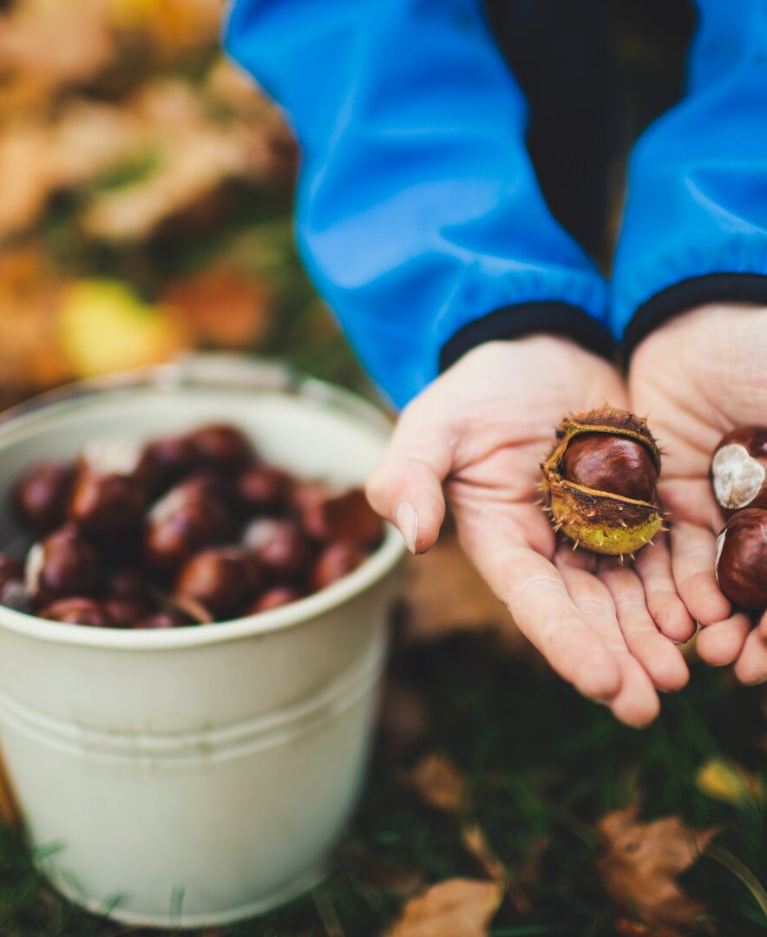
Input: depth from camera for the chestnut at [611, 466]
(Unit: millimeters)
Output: The camera is 425 mm from the chestnut at [611, 466].
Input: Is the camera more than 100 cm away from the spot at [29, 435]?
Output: no
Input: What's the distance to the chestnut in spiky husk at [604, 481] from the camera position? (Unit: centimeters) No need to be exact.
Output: The depth is 43 cm.
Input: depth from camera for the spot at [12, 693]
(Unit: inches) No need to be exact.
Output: Roughly 18 in from the viewpoint.
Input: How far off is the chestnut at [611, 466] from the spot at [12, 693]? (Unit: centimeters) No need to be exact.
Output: Estimated: 24 cm.
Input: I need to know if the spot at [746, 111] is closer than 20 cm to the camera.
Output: no
